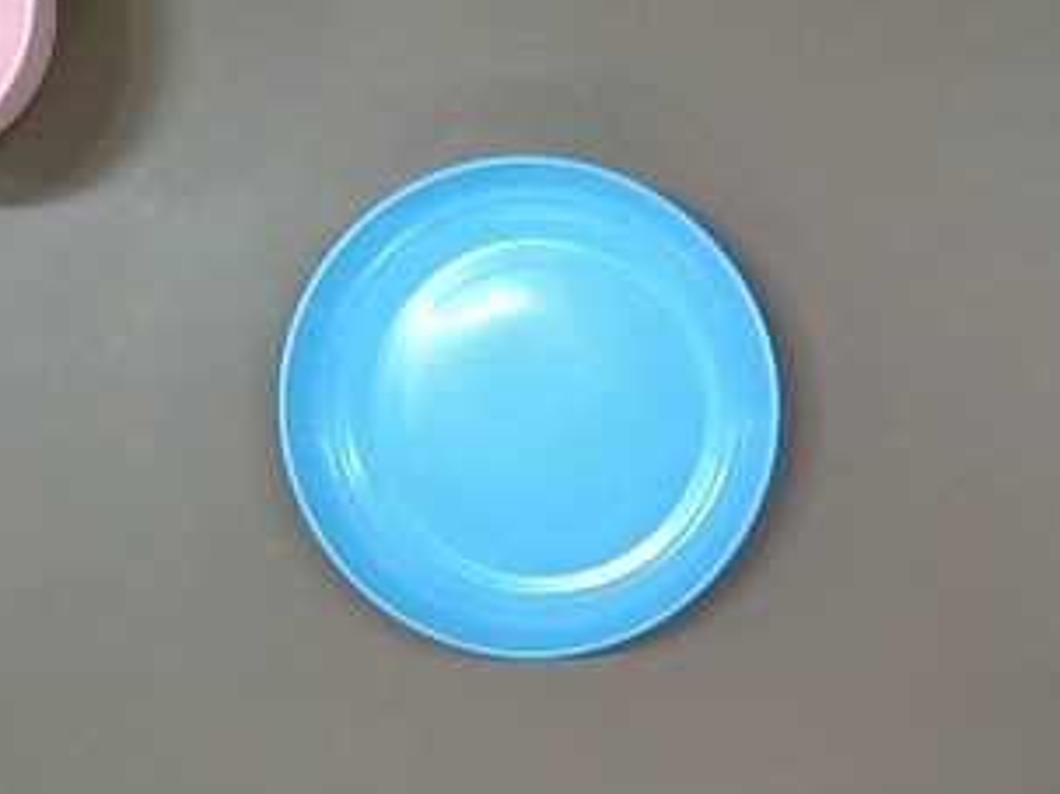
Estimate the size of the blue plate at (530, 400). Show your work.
Actual size ≈ 20.1 cm
Edges: (278, 409), (781, 409)
Apparent size = 781 - 278 = 503 px
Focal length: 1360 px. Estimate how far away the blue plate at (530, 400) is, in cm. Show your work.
Distance from the camera = focal length × actual size / apparent size = 1360 × 20.1 / 503 = 54.3 cm
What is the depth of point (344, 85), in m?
0.549
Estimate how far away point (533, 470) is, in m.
0.553
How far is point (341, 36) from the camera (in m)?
0.547
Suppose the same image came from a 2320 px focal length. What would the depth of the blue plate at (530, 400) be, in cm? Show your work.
Distance from the camera = focal length × actual size / apparent size = 2320 × 20.1 / 503 = 92.7 cm
